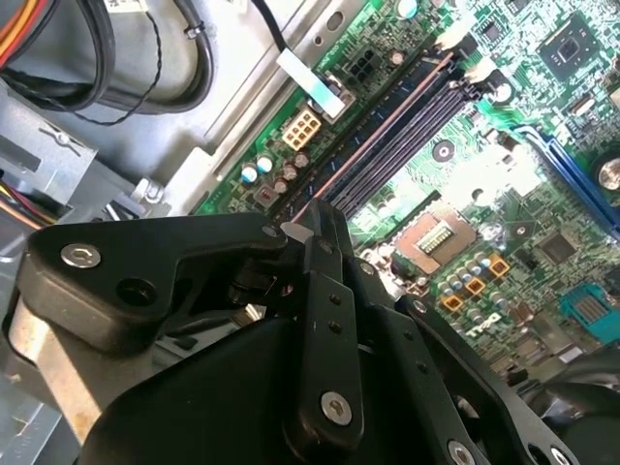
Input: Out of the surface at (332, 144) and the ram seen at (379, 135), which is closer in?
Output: the ram seen at (379, 135)
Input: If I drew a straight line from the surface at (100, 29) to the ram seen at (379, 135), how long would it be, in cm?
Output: about 12.3cm
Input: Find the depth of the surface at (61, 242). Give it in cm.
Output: about 6.9cm
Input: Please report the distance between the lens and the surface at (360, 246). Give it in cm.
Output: about 23.2cm
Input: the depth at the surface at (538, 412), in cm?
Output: about 22.1cm
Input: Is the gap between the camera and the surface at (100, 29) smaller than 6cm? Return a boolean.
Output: false
